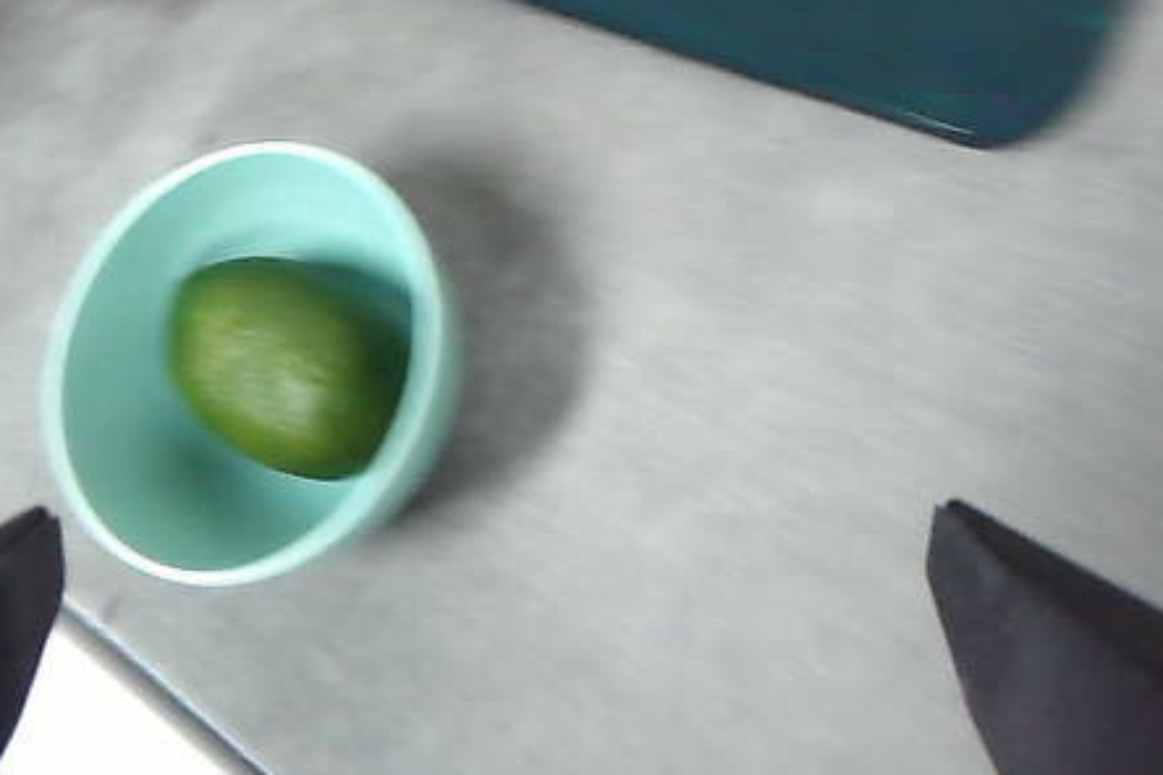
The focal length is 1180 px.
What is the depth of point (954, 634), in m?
0.116
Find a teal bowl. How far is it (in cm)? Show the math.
Pixel: (179, 504)
Endpoints: (54, 459), (438, 267)
Size in the image = √((438 - 54)² + (459 - 267)²) = 429 px
Physical size ≈ 11.6 cm
Depth = focal length × physical size / size in the image = 1180 × 11.6 / 429 = 31.9 cm
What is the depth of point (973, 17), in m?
0.320
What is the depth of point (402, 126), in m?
0.384
